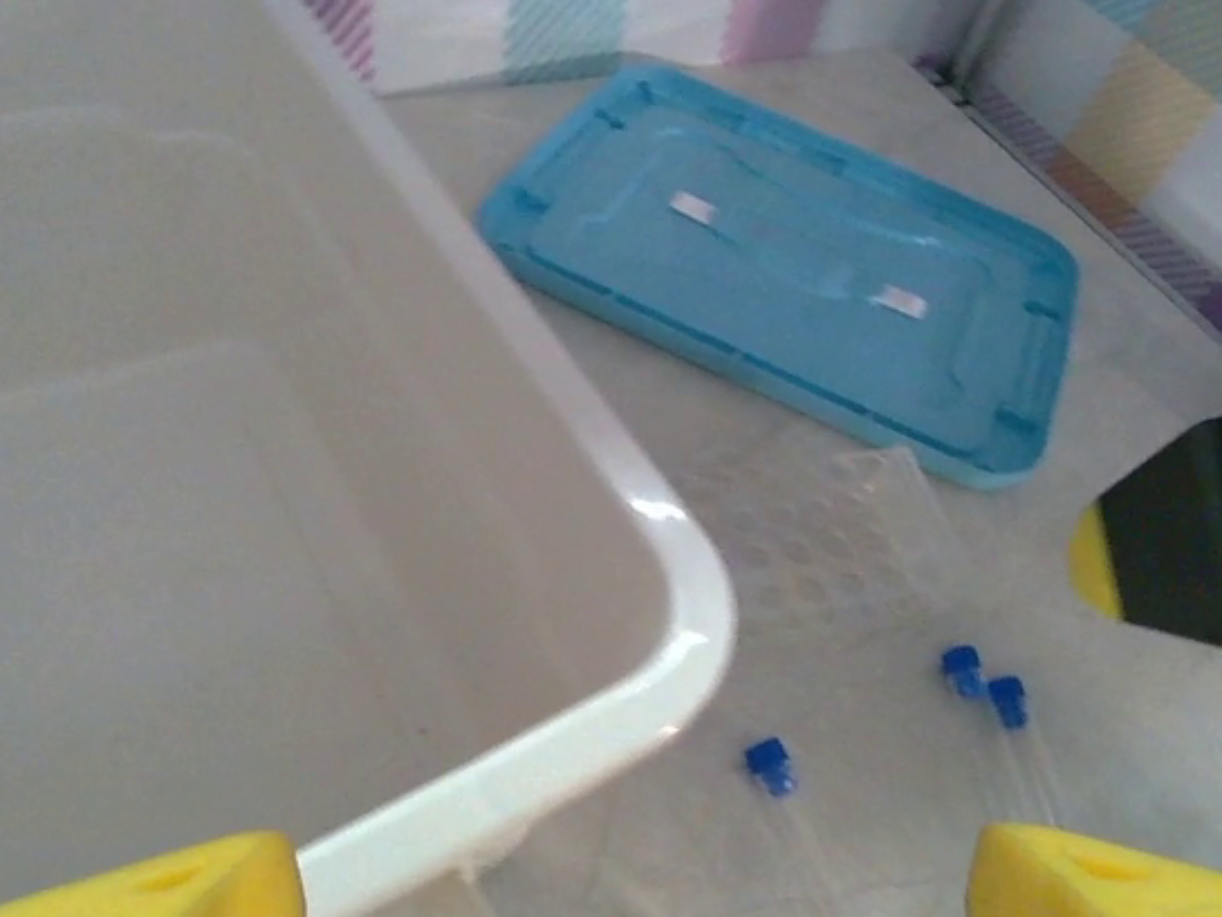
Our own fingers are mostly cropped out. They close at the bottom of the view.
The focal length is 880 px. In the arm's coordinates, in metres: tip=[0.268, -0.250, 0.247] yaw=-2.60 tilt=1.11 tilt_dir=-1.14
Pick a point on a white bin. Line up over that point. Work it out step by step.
White bin: at (303, 554)
Going straight down, the gripper lands: below the picture
Offset right in the picture ≈ -0.088 m
Offset up in the picture ≈ 0.185 m
Picture right, in the arm's axes = (cos(yaw), sin(yaw)) = (cos(-2.60), sin(-2.60)) = (-0.857, -0.516)
Picture up, in the arm's axes = (-sin(yaw), cos(yaw)) = (0.516, -0.857)
Move = offset right · picture right + offset up · picture up = -0.088 · (-0.857, -0.516) + 0.185 · (0.516, -0.857) = (0.171, -0.113) m
Target = tip + move = (0.268, -0.250) + (0.171, -0.113) = (0.439, -0.363) m
Distance to move = √(0.171² + (-0.113)²) = 0.205 m
Lined up already (within 0.02 m)? 0.205 ≥ 0.02, so no
